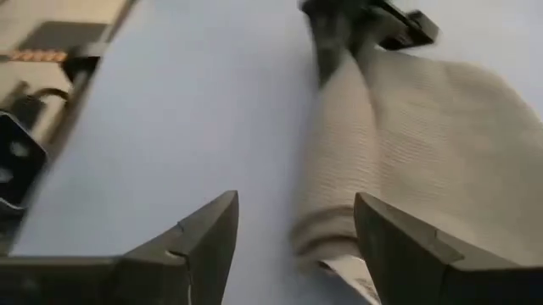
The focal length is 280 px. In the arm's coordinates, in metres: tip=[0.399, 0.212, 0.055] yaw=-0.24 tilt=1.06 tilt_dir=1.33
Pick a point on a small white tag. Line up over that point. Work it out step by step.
Small white tag: pixel (348, 273)
Where the gripper would land: (289, 255)
Gap right in the picture: about 0.028 m
Gap up in the picture: about -0.014 m
Picture right, in the arm's axes = (cos(yaw), sin(yaw)) = (cos(-0.24), sin(-0.24)) = (0.971, -0.238)
Picture up, in the arm's axes = (-sin(yaw), cos(yaw)) = (0.238, 0.971)
Move = gap right * picture right + gap up * picture up = 0.028 * (0.971, -0.238) + (-0.014) * (0.238, 0.971) = (0.024, -0.020) m
Target = tip + move = (0.399, 0.212) + (0.024, -0.020) = (0.423, 0.192) m
Length of the move = sqrt(0.024^2 + (-0.020)^2) = 0.031 m
Lined up before moving (within 0.02 m)? 0.031 >= 0.02, so no
